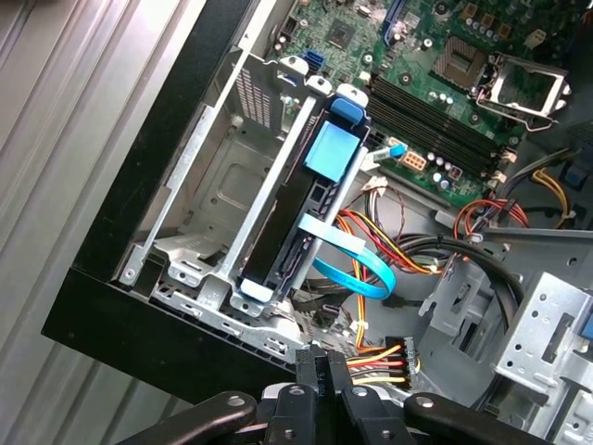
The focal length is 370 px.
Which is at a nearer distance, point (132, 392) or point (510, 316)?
point (510, 316)

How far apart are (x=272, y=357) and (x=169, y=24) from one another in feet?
1.032

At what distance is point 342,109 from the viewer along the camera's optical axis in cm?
18.5

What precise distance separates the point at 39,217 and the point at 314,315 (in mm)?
266

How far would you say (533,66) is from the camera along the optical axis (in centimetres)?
32.7

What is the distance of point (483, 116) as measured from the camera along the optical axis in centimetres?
34.1

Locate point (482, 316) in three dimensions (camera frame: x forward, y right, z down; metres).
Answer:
(0.348, 0.177, 0.085)

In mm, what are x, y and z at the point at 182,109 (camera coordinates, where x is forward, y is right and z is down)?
(169, -53, -54)

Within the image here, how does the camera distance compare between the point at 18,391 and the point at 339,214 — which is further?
the point at 18,391

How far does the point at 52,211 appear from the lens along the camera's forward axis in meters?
0.333

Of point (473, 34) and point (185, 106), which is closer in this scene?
point (185, 106)

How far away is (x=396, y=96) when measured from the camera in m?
0.327

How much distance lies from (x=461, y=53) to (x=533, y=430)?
30.6cm

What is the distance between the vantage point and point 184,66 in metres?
0.169

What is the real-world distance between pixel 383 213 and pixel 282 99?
163mm

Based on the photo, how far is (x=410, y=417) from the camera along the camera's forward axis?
0.098 metres

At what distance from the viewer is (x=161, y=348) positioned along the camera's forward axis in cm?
17.1

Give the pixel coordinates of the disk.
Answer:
[296, 209]
